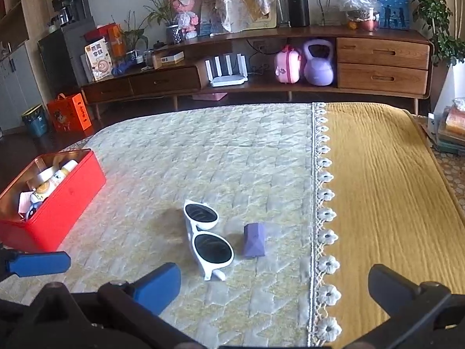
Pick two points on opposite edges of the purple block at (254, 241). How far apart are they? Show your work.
Real size ≈ 3.5 cm
Edge pixels: (254, 223), (254, 257)
Apparent size = 257 − 223 = 34 px
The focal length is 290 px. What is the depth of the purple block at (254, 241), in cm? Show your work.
Distance = focal length × real size ÷ apparent size = 290 × 3.5 ÷ 34 = 29.9 cm
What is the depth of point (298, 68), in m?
1.520
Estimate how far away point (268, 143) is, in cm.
45.4
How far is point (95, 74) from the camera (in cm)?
180.3
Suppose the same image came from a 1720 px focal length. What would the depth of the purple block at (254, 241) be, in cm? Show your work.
Distance = focal length × real size ÷ apparent size = 1720 × 3.5 ÷ 34 = 177.1 cm
